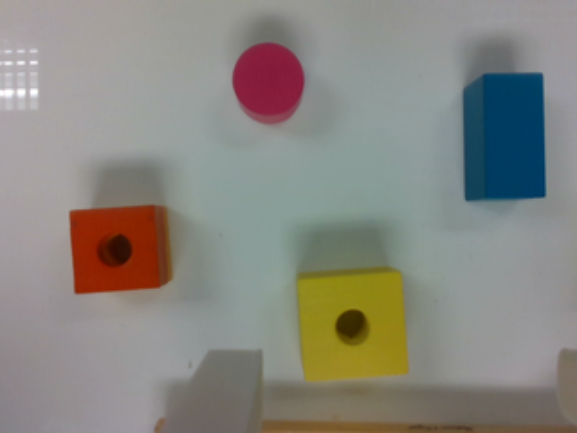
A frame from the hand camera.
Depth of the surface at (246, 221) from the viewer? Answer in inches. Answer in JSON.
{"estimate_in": 11.5}

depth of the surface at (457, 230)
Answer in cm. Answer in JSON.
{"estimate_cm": 29.2}

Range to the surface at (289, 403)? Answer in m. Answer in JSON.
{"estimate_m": 0.292}

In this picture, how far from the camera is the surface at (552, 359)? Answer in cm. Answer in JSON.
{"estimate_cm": 29.3}

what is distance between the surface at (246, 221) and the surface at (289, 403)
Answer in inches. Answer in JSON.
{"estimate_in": 3.9}

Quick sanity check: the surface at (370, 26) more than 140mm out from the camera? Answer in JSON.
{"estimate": true}

